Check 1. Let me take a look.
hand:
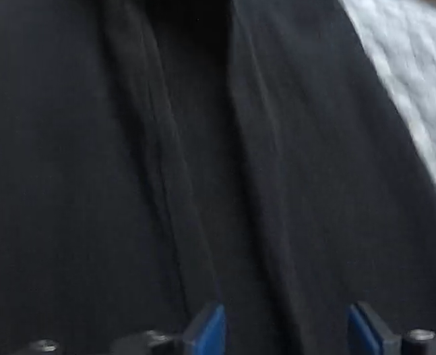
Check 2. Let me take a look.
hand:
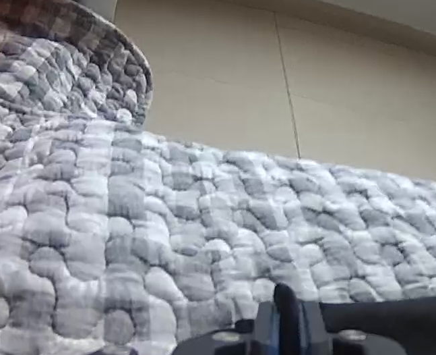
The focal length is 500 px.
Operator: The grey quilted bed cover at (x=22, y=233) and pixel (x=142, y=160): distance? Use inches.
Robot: ~4 inches
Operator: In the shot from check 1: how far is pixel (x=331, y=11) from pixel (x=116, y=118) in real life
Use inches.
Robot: ~7 inches
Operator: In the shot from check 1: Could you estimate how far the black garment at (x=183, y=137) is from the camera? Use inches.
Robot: ~8 inches
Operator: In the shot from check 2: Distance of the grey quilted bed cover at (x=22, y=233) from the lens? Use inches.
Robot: ~8 inches
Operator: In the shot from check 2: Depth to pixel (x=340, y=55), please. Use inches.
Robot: ~71 inches
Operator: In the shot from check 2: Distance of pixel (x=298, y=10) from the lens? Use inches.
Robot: ~80 inches
